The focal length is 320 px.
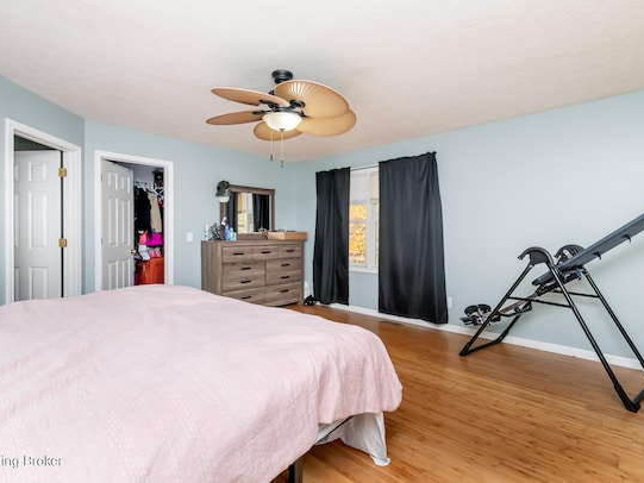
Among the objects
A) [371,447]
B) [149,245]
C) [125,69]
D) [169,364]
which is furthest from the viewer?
[149,245]

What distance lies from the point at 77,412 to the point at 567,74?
3384mm

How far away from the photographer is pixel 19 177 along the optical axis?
311 cm

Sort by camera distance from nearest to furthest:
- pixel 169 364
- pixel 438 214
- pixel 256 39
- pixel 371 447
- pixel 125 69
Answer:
pixel 169 364
pixel 371 447
pixel 256 39
pixel 125 69
pixel 438 214

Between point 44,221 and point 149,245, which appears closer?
point 44,221

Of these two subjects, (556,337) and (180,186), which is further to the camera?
(180,186)

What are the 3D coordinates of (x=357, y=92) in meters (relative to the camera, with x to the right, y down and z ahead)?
(0.30, -1.25, 2.64)

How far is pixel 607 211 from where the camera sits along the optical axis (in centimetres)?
287

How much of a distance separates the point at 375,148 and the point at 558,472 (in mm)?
3754

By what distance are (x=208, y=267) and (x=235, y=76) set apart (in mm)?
2480

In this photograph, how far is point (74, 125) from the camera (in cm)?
314

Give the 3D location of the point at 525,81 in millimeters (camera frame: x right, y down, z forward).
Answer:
(1587, -1250, 2499)

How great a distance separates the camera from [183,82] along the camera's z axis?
2.47 metres

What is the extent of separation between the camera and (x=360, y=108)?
9.85ft

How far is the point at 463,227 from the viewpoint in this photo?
12.0ft

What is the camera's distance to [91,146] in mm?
3346

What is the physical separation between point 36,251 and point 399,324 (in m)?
4.07

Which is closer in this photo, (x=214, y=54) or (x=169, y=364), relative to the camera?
(x=169, y=364)

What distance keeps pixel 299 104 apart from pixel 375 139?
224cm

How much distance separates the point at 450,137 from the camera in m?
3.74

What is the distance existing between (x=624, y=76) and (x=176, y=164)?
174 inches

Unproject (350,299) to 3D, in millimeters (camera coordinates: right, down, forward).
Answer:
(425, 861, 4729)

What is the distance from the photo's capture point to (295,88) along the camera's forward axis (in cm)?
178
